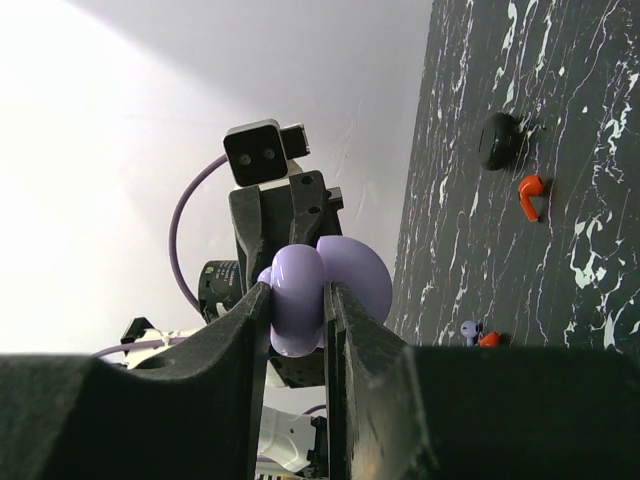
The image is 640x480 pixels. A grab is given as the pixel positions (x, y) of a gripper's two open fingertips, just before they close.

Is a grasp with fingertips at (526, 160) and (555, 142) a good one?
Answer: No

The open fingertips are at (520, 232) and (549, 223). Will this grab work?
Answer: No

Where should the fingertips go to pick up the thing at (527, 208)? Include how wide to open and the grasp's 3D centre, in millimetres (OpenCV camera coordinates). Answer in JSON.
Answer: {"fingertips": [[517, 199], [561, 195]], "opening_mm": 58, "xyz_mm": [154, -32, 277]}

